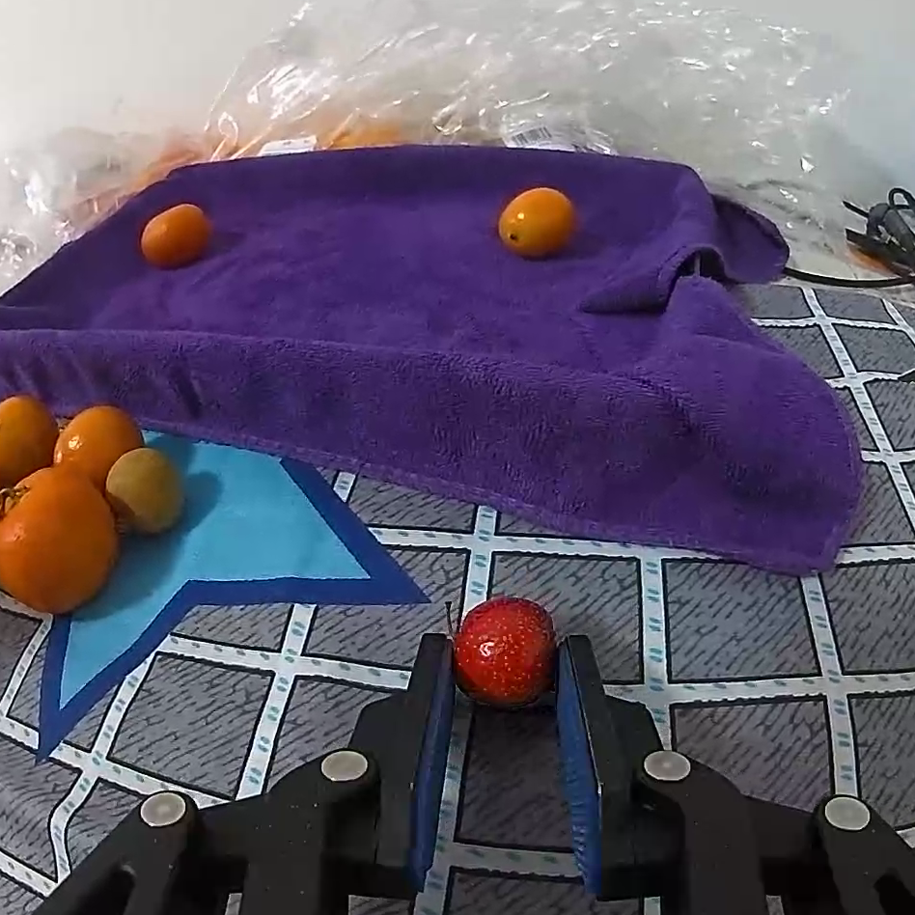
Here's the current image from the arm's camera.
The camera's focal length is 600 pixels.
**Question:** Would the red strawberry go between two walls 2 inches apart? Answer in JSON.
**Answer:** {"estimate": true}

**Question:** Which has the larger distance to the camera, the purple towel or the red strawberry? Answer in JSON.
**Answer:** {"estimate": "purple towel"}

